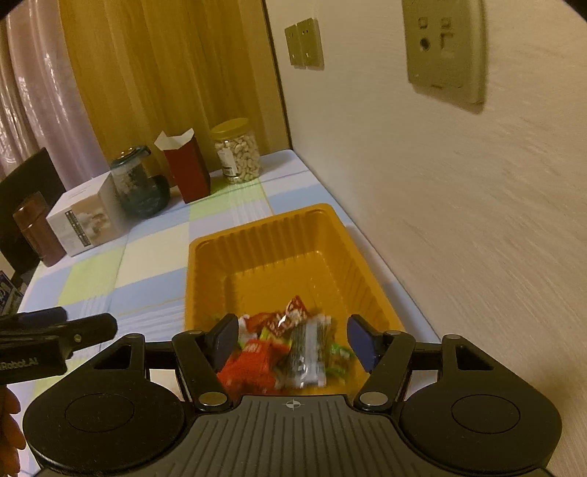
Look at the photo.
Work out how far pixel (78,144) is from the red packet @ (253,363).
~168.5 cm.
Work out how far the orange plastic tray @ (256,235) is from the silver-dark packet @ (306,356).
~19.4 cm.
Work out how far pixel (280,288) is from pixel (333,126).
~27.4 cm.
Work out how far pixel (474,155) is from pixel (236,182).
~55.7 cm.
Work out how far pixel (360,78) is from pixel (159,98).
~52.8 cm.
